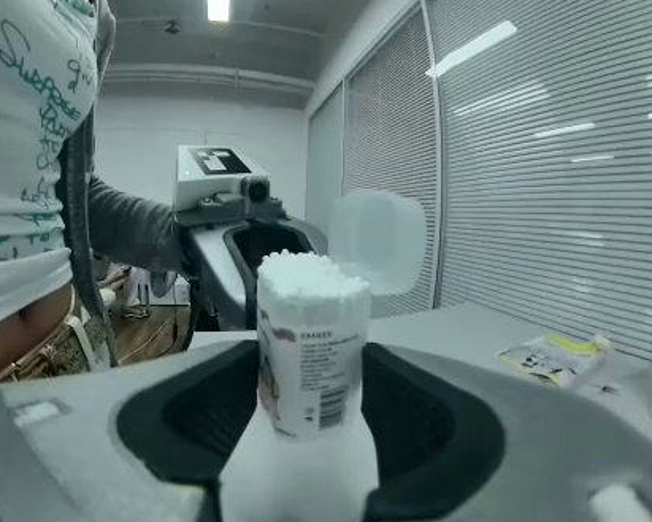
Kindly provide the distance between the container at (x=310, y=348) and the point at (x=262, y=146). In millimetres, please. 3373
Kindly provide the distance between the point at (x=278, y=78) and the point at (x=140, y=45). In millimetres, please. 1919
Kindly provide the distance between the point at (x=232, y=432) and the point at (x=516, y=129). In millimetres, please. 1107
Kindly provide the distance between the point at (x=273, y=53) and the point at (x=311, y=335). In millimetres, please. 3885
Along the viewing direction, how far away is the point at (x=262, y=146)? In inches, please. 115.8
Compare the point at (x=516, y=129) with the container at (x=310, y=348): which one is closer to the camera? container at (x=310, y=348)
